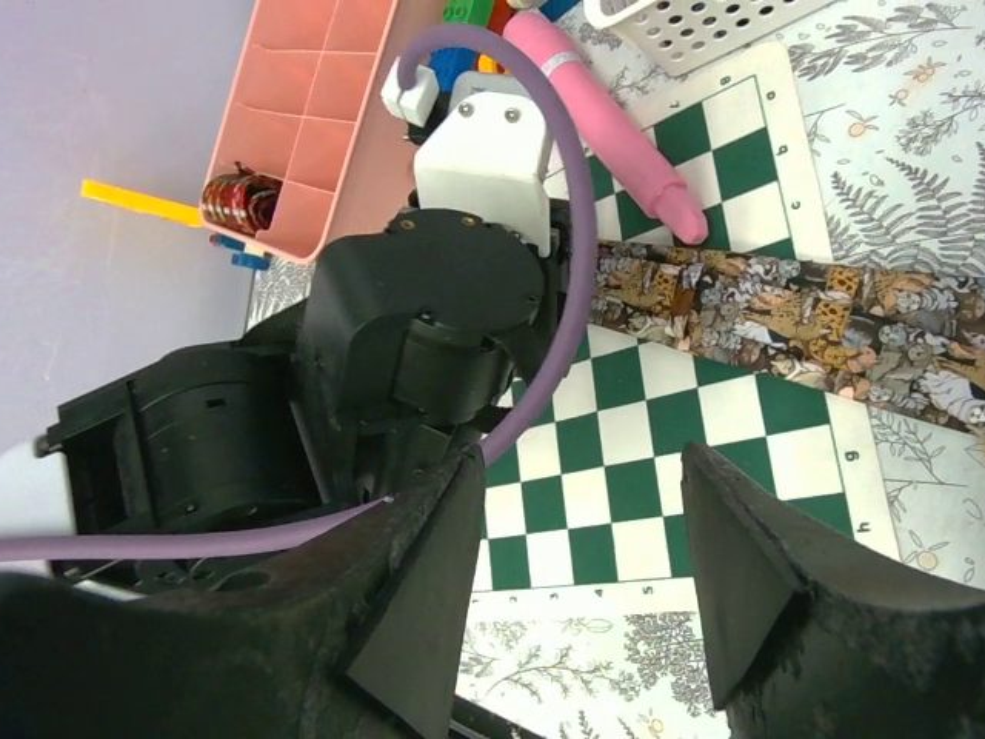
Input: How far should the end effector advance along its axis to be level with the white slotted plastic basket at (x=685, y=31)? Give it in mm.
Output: 334 mm
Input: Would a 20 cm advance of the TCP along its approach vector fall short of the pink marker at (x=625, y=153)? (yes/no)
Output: yes
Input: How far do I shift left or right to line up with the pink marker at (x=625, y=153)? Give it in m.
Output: right 0.03 m
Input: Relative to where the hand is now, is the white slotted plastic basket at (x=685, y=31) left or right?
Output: right
